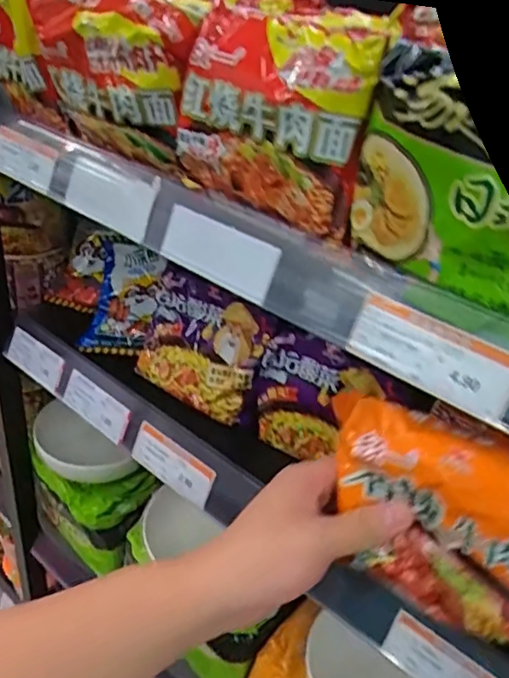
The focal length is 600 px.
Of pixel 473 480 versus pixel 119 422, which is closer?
pixel 473 480

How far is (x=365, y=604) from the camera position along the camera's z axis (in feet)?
1.47

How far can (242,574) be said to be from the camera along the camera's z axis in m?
0.35

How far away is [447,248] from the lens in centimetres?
30.4

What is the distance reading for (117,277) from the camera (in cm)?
70.3

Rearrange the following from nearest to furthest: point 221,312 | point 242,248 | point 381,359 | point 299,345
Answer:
point 381,359 → point 242,248 → point 299,345 → point 221,312

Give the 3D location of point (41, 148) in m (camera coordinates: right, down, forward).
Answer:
(-0.187, -0.168, 0.533)

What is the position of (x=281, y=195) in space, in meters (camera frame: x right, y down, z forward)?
(0.016, -0.087, 0.367)

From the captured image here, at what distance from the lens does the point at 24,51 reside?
1.536 ft

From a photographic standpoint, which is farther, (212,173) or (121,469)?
(121,469)

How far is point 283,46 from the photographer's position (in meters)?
0.35

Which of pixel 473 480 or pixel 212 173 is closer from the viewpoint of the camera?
pixel 473 480

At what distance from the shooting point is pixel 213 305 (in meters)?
0.57

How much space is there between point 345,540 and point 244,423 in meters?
0.23

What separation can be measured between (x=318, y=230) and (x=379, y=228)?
43 millimetres

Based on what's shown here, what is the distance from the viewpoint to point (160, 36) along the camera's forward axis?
38.0cm

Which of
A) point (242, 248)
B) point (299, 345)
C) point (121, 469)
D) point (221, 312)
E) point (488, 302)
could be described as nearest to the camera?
point (488, 302)

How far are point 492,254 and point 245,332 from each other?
29.6 cm

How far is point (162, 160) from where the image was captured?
1.508 ft

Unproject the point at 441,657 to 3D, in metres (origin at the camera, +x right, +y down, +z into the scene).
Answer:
(0.127, 0.217, 0.412)

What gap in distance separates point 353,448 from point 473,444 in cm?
7.1

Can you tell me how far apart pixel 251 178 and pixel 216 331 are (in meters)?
0.22

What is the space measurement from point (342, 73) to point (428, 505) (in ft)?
0.81
